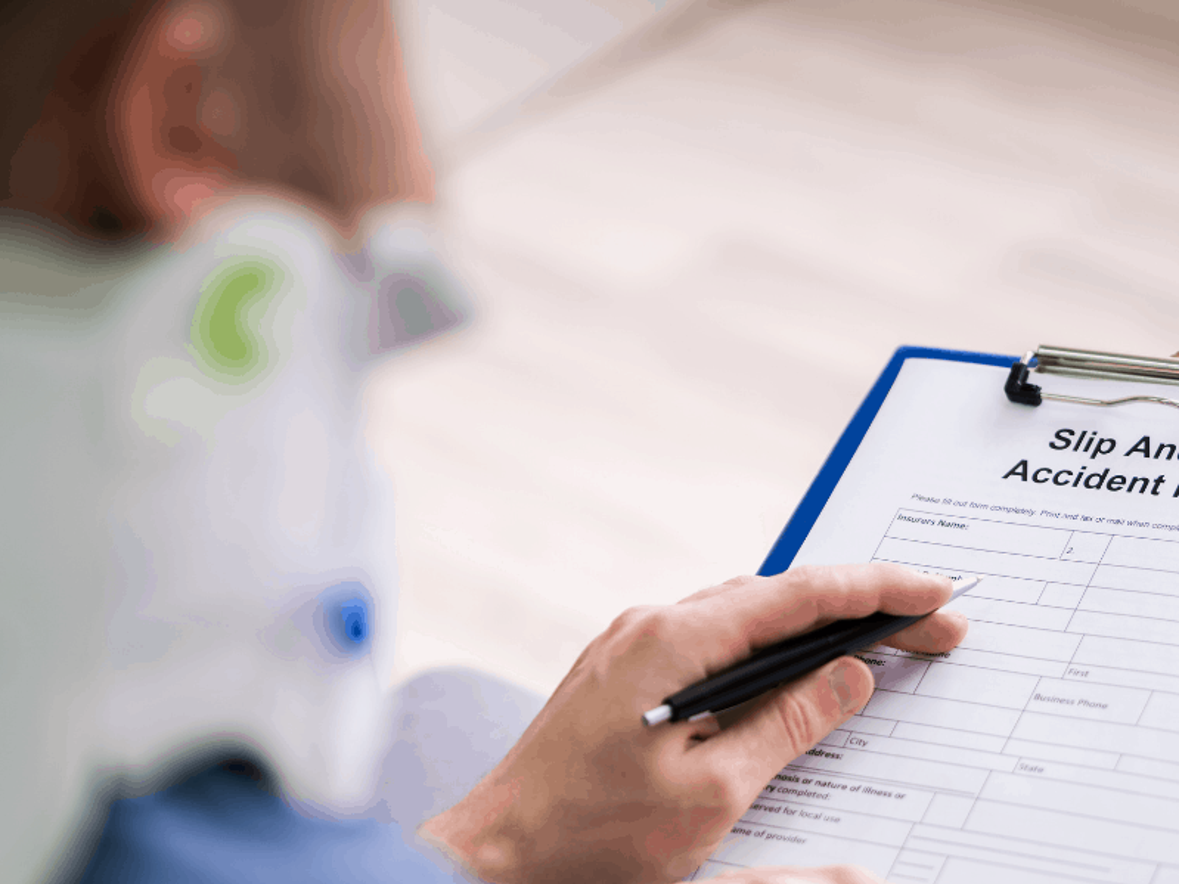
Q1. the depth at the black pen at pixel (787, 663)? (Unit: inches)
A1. The black pen at pixel (787, 663) is at a depth of 30.8 inches.

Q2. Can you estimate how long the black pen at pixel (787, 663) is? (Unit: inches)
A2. The true length of the black pen at pixel (787, 663), not its pixel size, is 5.3 inches.

